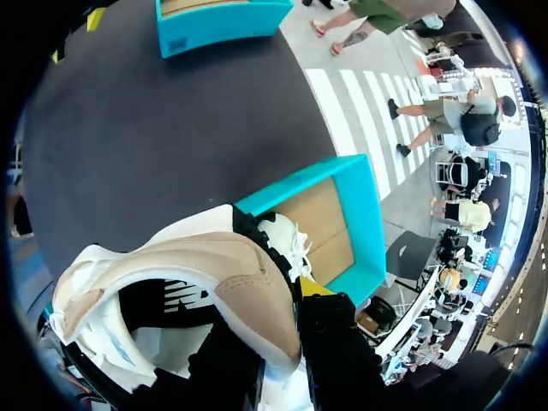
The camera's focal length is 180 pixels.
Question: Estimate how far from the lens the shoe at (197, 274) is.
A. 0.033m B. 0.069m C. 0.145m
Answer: B

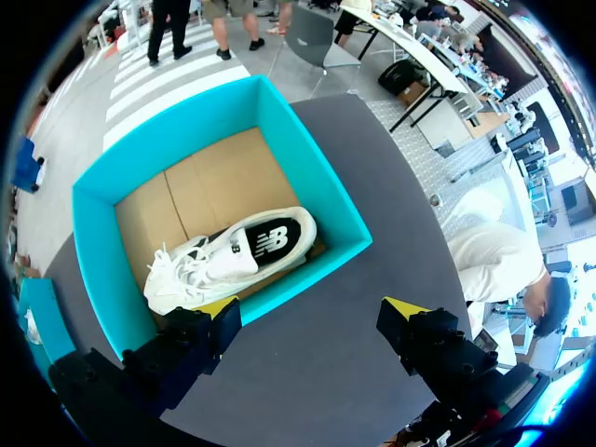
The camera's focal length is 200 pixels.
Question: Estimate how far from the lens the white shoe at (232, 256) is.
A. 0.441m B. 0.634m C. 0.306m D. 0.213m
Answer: D

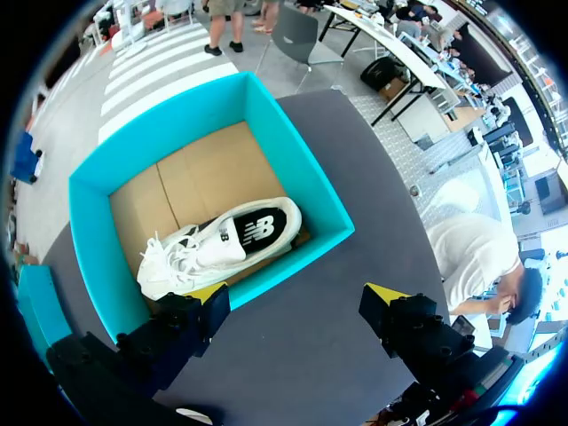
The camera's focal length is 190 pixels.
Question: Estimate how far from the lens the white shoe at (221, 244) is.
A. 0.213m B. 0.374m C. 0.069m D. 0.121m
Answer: A

